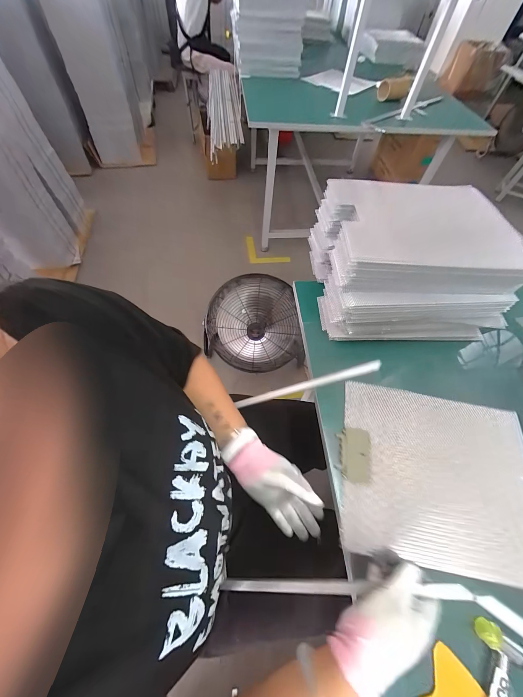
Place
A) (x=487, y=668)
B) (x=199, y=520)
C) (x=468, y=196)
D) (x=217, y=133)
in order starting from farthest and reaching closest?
(x=217, y=133)
(x=468, y=196)
(x=487, y=668)
(x=199, y=520)

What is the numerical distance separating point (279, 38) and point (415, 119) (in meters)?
0.772

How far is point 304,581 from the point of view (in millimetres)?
358

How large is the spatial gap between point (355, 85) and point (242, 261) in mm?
1099

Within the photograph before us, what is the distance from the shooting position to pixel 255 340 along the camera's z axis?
1.128 meters

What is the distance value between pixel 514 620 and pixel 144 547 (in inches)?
15.22

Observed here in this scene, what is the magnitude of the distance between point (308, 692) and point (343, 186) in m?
0.811

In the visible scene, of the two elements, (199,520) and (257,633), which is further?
(257,633)

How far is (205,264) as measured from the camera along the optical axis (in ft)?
6.598

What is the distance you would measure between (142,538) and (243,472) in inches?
7.02

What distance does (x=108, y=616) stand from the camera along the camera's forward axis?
19.1cm

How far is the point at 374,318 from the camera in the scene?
1.670ft

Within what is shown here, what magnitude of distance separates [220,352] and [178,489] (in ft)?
3.049

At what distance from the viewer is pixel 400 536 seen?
0.401 m

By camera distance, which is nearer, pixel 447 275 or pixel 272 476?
pixel 272 476

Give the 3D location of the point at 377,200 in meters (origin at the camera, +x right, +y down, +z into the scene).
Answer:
(0.281, -0.357, 0.624)

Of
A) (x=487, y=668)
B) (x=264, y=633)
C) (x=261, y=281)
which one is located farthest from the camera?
(x=261, y=281)

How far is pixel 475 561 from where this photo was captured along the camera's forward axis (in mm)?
385

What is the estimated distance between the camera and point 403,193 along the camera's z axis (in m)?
0.599

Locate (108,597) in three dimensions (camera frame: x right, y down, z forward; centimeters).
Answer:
(-11.6, 18.9, 19.6)

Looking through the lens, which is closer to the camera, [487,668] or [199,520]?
[199,520]

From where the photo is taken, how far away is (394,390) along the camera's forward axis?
51.0cm

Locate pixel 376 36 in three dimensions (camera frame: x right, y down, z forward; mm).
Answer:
(642, -1744, 1449)
